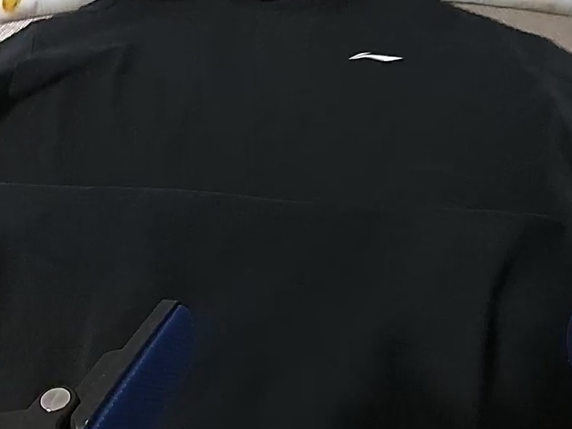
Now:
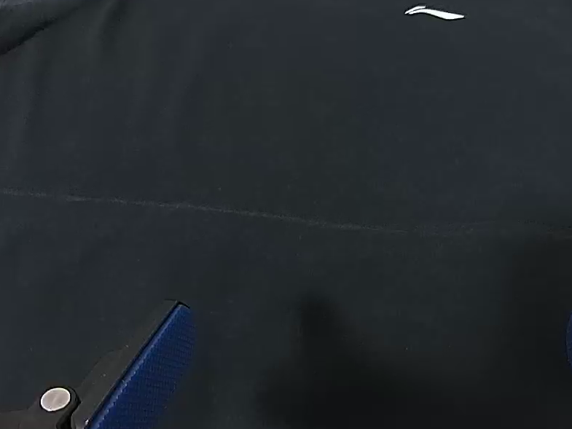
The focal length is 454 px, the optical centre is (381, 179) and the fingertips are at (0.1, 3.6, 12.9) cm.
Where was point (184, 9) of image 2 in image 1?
[177, 61]
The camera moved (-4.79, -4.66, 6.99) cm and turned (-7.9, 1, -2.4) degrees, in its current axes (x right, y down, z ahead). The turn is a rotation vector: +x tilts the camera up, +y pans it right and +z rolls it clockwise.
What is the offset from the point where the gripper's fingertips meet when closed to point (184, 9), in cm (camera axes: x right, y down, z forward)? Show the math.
In image 1: (177, 61)
Lens distortion: too large to triangulate
Depth ≈ 28.4 cm
Right of the camera ≈ -14.0 cm
Down from the camera ≈ -12.1 cm
From the fingertips = (right, down, depth) - fingertips = (-14.0, -12.1, 28.4) - (0.1, 3.6, 12.9) = (-14.1, -15.7, 15.5) cm
Would closing now pinch that exact spot? no
